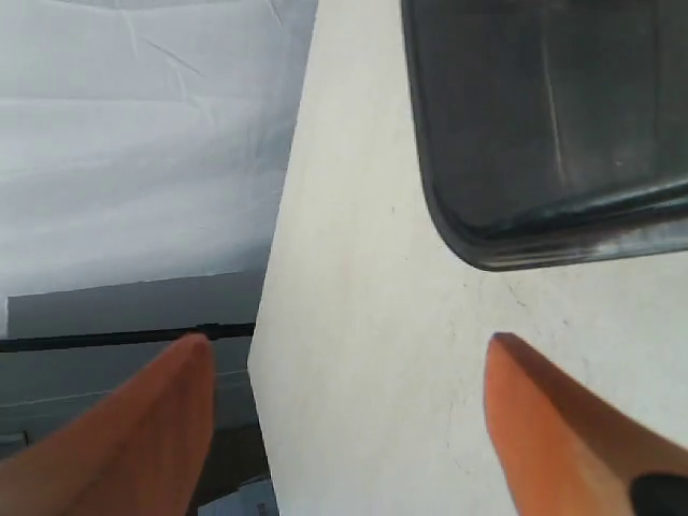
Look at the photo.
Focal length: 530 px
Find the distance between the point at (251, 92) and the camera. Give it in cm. 62.4 centimeters
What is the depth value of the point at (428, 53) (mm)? 219 millimeters
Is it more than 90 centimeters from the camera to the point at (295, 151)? Nope
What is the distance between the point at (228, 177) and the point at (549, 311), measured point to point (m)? 0.520 meters
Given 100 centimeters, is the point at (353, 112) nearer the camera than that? Yep
